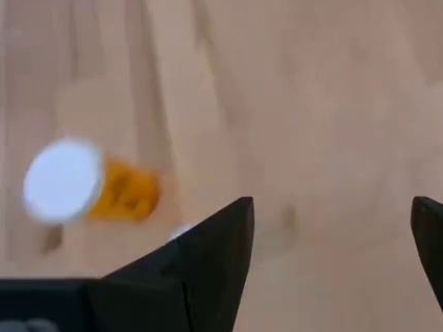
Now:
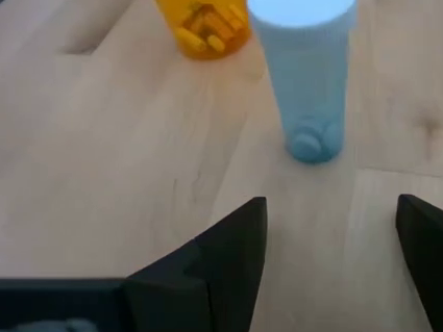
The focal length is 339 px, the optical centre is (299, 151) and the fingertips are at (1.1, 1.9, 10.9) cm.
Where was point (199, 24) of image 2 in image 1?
[124, 198]
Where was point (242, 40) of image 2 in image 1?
[157, 196]
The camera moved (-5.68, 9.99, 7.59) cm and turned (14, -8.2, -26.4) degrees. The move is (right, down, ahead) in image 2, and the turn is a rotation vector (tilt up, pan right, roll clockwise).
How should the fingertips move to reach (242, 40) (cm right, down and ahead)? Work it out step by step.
In image 1: (157, 196)
Lens distortion: small
With the camera's turn undone = (157, 196) rotated by (-14, 8.2, 26.4) degrees = (182, 219)
Parallax in y = 219 - 40 = 179 px
Pixels from centre = 219 - 151 = 68 px
Depth = (focal length · move down - pixels from centre · move ahead) / parallax = (339 · 9.99 - 68 · 7.59) / 179 = (3386.61 - 516.12) / 179 = 2870.49 / 179 = 16.0 cm
Right of the camera = (x - centre x) · depth / focal length = (242 - 299) · 16.0 / 339 = -2.7 cm
Down from the camera = (y - centre y) · depth / focal length = (40 - 151) · 16.0 / 339 = -5.2 cm
From the fingertips = (right, down, depth) - fingertips = (-2.7, -5.2, 16.0) - (1.1, 1.9, 10.9) = (-3.8, -7.1, 5.1) cm
Between the fingers? no
